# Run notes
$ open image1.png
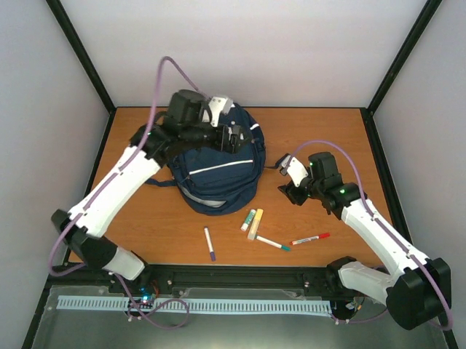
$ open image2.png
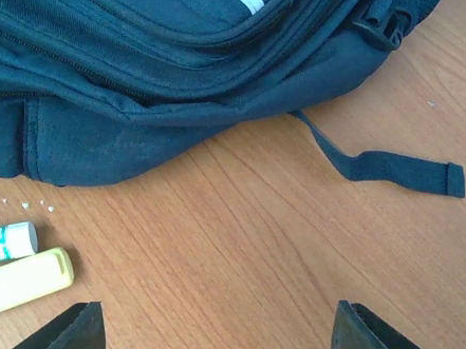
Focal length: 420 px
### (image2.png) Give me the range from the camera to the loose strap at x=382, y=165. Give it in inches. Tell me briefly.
That's 11.6 inches.

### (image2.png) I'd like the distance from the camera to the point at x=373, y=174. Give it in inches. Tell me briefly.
Estimated at 11.5 inches.

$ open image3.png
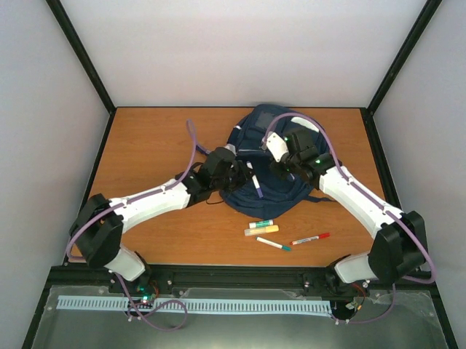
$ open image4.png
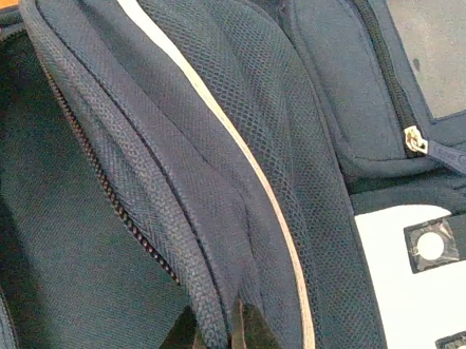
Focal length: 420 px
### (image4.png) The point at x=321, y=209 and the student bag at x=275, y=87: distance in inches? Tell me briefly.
They're about 2.6 inches apart.

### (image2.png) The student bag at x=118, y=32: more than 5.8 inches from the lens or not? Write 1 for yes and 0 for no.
1

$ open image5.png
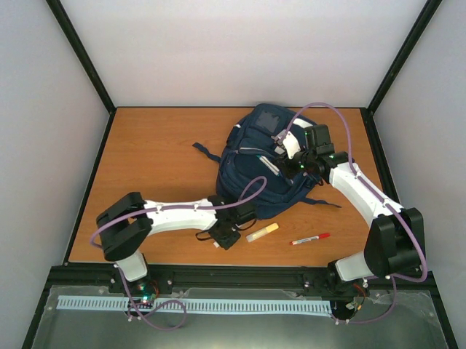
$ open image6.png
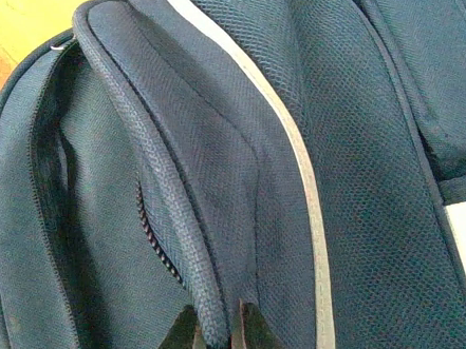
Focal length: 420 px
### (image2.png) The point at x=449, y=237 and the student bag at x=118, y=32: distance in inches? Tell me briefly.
About 9.9 inches.

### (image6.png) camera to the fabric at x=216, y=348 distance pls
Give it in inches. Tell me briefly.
Somewhere near 3.0 inches.

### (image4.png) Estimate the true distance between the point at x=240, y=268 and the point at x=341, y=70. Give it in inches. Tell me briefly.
My estimate is 6.4 inches.

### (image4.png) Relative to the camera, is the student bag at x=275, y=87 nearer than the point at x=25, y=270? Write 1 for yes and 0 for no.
0

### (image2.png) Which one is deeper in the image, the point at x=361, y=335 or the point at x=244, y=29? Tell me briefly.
The point at x=244, y=29 is the farther one.

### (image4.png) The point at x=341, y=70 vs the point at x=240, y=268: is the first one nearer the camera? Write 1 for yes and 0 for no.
0

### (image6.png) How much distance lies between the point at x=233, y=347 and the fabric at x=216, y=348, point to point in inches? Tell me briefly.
My estimate is 0.2 inches.

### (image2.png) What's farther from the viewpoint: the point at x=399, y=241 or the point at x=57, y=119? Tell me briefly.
It would be the point at x=399, y=241.

